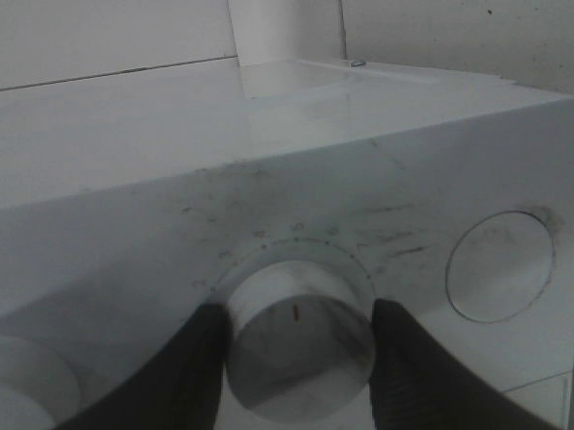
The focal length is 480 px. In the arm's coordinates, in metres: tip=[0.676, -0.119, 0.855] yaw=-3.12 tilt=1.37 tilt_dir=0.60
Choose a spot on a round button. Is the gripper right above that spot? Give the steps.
Round button: pixel (498, 266)
Going straight down, the gripper lands at: (294, 337)
Gap right in the image ≈ -0.009 m, after correcting for the viewing angle (in raw pixels, the point is right of the landing spot)
Gap up in the image ≈ -0.006 m, after correcting for the viewing angle (in raw pixels, the point is above the landing spot)
Image right, in the arm's axes = (cos(yaw), sin(yaw)) = (cos(-3.12), sin(-3.12)) = (-1.000, -0.022)
Image up, in the arm's axes = (-sin(yaw), cos(yaw)) = (0.022, -1.000)
Move = gap right · image right + gap up · image up = -0.009 · (-1.000, -0.022) + (-0.006) · (0.022, -1.000) = (0.009, 0.006) m
New position = tip + move = (0.676, -0.119) + (0.009, 0.006) = (0.685, -0.113) m
Length of the move = √(0.009² + 0.006²) = 0.011 m
Lined up (within 0.02 m)? 0.011 < 0.02, so yes
